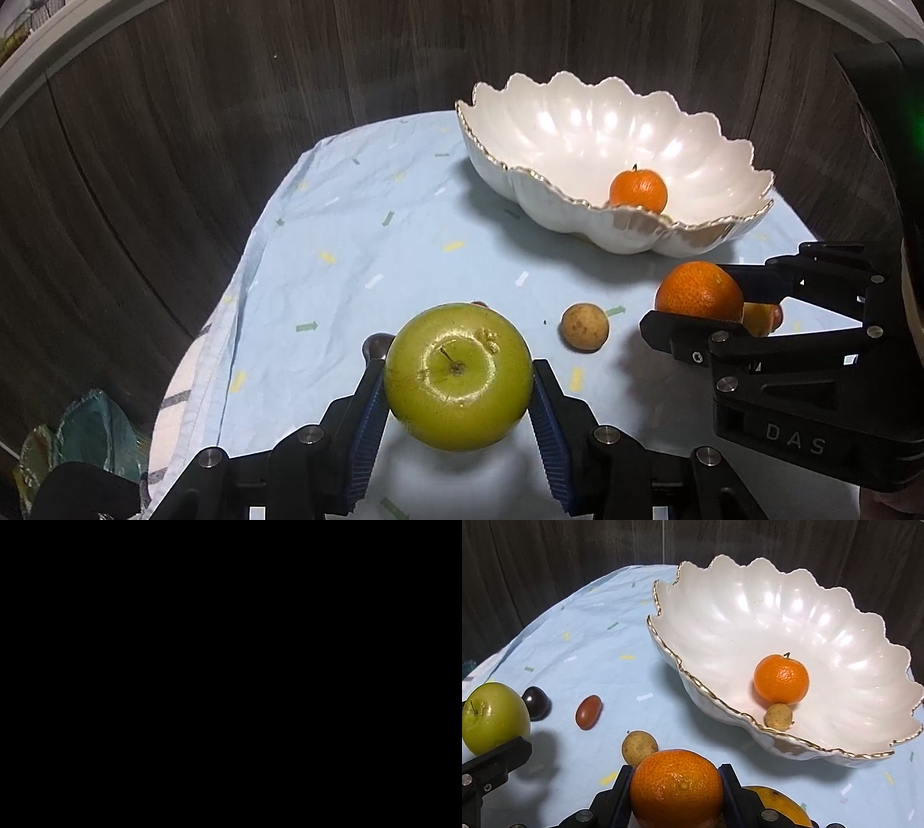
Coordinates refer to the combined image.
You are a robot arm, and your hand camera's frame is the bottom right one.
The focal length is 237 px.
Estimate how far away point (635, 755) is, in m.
0.16
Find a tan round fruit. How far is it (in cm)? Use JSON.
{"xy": [638, 746], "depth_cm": 15.7}
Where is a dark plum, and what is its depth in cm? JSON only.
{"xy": [536, 700], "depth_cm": 18.1}
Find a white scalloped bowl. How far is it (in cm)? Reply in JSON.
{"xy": [845, 624], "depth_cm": 23.7}
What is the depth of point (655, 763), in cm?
10.4
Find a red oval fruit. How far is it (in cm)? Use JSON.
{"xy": [589, 711], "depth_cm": 18.3}
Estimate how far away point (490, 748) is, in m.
0.10
